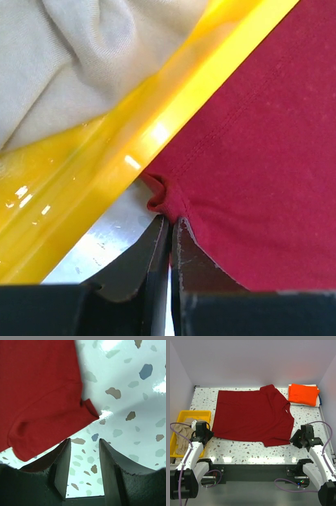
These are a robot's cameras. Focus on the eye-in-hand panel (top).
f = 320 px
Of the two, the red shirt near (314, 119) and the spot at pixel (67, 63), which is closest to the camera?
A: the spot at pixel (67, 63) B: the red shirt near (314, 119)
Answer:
A
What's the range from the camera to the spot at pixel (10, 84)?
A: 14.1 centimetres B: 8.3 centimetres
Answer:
A
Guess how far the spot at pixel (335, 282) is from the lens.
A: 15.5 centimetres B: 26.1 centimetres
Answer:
B
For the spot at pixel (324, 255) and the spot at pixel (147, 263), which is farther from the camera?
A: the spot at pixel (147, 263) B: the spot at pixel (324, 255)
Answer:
B
